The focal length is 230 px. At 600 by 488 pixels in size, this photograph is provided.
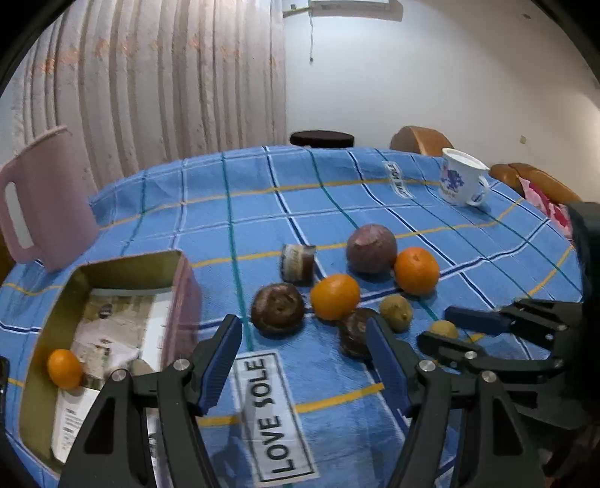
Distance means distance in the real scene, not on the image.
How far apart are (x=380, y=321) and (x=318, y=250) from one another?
0.494 feet

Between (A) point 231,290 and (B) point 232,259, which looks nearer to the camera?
(A) point 231,290

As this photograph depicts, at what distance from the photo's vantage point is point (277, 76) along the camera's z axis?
1.78 metres

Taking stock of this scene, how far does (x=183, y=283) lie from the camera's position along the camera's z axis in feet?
0.51

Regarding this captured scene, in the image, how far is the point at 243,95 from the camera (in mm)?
1496

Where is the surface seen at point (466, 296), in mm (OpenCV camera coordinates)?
(169, 39, 191)

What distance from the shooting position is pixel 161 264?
7.06 inches

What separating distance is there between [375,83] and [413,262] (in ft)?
8.26

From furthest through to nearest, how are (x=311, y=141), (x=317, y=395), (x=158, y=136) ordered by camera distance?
(x=311, y=141), (x=158, y=136), (x=317, y=395)

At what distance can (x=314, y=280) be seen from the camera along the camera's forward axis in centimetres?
21.4

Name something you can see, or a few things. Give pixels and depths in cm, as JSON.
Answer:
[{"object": "gold-lined tin", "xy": [124, 265], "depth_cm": 17.2}]

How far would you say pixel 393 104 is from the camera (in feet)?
6.20

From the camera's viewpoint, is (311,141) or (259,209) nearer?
(259,209)

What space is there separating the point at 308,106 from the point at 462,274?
2.56 meters

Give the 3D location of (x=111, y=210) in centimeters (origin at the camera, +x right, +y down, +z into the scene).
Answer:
(-35.8, -9.0, 31.6)

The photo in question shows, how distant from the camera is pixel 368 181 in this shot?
1.279 ft

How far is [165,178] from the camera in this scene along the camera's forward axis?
1.103 ft

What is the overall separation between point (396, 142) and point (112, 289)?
1990 millimetres
